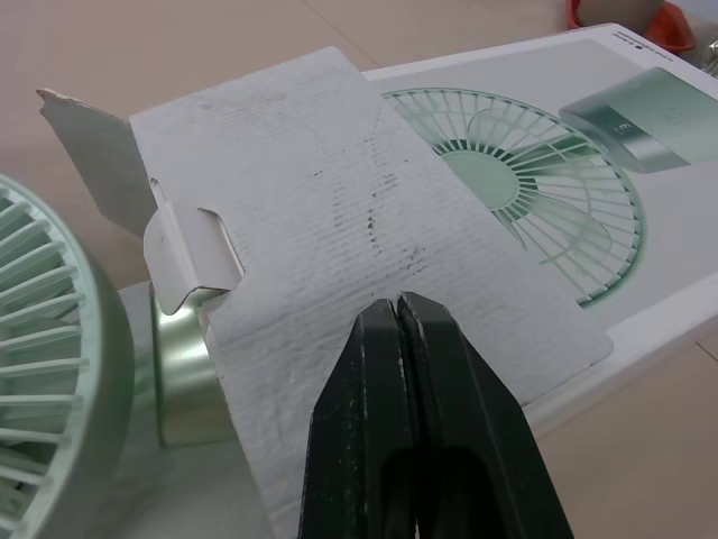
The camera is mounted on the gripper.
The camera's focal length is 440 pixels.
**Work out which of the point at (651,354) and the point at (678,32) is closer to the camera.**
point at (651,354)

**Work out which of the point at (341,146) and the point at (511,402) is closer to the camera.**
point at (511,402)

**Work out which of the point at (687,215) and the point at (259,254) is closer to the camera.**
point at (259,254)

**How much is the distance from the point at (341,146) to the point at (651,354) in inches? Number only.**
4.0

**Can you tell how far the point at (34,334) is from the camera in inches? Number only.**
4.4

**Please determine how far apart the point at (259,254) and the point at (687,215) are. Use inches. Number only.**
5.3

